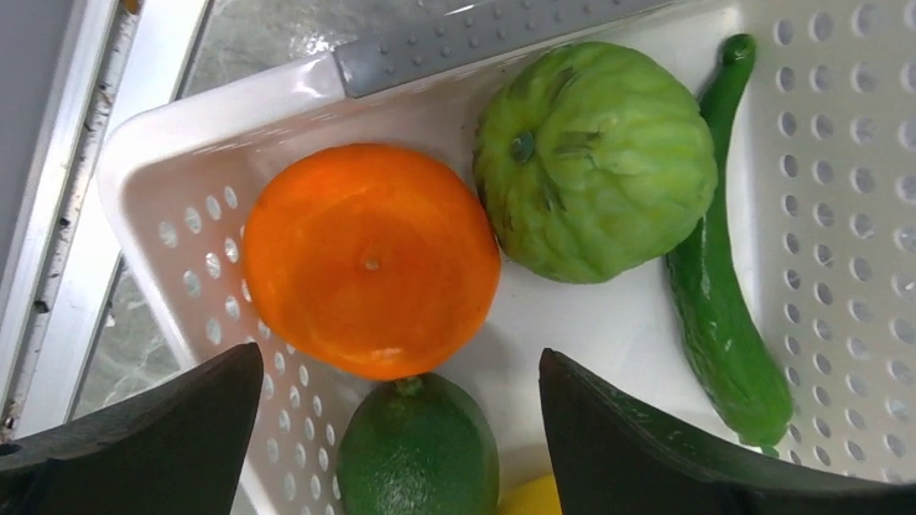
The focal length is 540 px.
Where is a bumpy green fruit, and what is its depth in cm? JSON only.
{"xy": [596, 172], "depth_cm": 14.0}
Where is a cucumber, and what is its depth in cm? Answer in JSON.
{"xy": [730, 362], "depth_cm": 20.8}
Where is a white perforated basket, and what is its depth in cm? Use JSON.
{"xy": [841, 131], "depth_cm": 16.2}
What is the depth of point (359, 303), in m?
0.16
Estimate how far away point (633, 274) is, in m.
0.22
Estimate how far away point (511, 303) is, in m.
0.23
